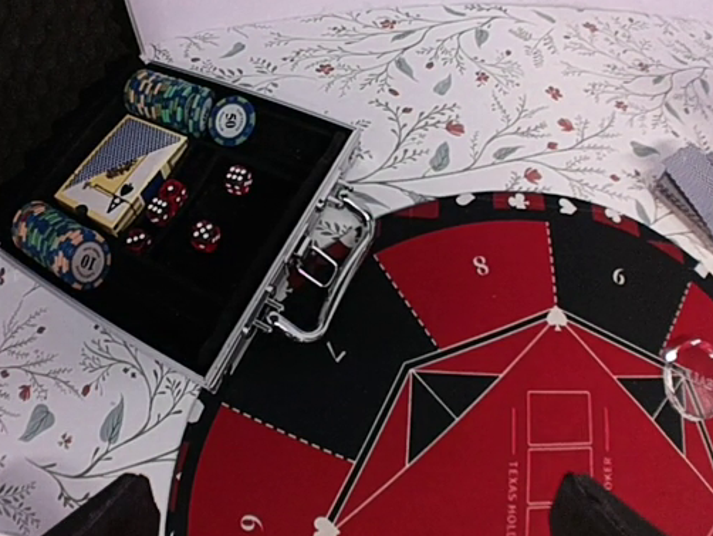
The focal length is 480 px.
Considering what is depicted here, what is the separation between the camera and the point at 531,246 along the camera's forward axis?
334 mm

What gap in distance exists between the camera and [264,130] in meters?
0.349

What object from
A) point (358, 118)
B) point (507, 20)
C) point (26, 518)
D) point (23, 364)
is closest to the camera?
point (26, 518)

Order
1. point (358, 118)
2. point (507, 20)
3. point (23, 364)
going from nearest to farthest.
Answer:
1. point (23, 364)
2. point (358, 118)
3. point (507, 20)

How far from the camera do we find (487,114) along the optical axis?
1.273 feet

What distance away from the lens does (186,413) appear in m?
0.279

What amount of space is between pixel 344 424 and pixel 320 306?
0.076 meters

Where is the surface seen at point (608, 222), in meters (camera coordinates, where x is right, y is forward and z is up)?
(0.198, 0.345, 0.035)

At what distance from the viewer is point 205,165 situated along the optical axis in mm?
338

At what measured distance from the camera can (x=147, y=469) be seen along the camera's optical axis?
262 millimetres

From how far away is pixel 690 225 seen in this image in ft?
1.152

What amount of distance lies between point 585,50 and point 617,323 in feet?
0.995

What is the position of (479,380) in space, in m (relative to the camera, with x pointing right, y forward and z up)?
(0.077, 0.293, -0.071)

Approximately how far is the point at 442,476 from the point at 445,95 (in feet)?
0.989

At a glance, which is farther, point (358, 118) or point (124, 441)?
point (358, 118)

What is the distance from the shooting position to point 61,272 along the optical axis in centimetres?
27.8

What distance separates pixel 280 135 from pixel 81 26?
0.176 m

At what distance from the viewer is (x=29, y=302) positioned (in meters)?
0.303

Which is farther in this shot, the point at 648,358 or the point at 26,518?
the point at 648,358

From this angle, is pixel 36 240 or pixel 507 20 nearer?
pixel 36 240

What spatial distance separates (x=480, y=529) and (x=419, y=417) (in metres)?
0.080

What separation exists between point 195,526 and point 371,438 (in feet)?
0.392

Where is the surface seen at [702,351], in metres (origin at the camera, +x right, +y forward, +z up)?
(0.264, 0.302, -0.065)
